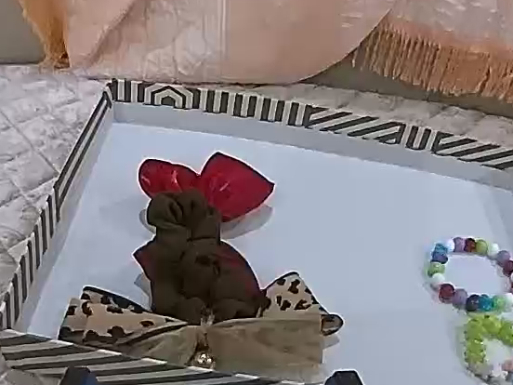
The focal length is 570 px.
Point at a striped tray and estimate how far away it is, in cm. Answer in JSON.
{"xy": [37, 353], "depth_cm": 25.8}
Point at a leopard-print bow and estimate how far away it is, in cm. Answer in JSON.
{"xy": [280, 340], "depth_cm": 27.4}
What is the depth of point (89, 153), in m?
0.37
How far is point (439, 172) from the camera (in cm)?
41.7
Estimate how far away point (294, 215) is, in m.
0.37
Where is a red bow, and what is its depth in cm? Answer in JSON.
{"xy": [233, 190], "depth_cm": 34.7}
